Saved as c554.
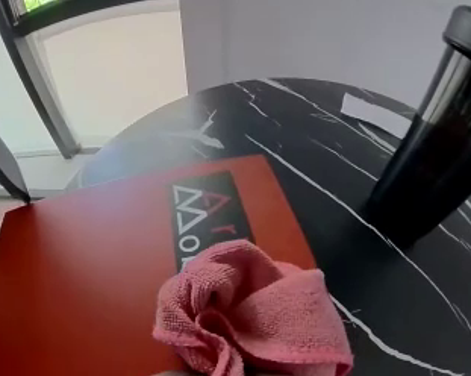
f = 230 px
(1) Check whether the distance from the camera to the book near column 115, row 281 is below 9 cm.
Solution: no
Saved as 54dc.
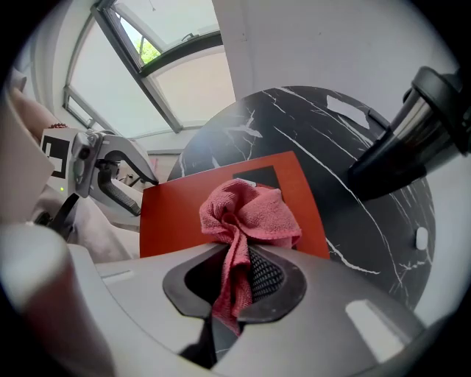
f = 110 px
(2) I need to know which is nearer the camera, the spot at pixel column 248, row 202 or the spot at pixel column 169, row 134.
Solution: the spot at pixel column 248, row 202
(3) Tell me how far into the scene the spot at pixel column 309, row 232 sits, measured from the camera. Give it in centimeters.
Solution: 8.9 cm
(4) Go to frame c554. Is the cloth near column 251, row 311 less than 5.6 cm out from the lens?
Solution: no
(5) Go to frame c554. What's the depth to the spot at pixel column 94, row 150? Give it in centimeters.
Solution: 129.6 cm
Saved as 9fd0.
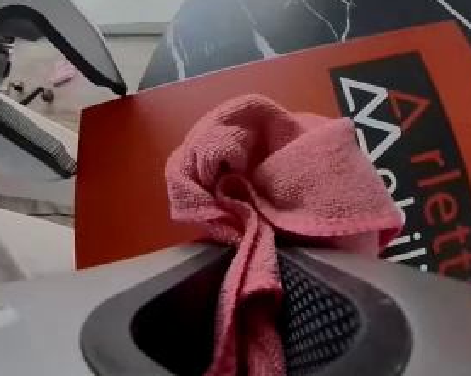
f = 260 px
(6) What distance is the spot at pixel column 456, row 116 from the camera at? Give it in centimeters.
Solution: 9.8 cm
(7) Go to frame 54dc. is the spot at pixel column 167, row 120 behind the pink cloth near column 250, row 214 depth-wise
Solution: yes
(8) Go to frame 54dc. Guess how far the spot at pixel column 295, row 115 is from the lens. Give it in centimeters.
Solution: 18.1 cm
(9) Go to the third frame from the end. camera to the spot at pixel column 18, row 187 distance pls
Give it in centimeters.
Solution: 15.7 cm
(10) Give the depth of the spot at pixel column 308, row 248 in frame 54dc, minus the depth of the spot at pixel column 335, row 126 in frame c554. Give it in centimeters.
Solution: -24.8 cm
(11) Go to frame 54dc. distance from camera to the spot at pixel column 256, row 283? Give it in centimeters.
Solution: 7.5 cm
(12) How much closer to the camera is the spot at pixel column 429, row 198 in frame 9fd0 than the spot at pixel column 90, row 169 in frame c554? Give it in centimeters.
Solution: 15.4 cm
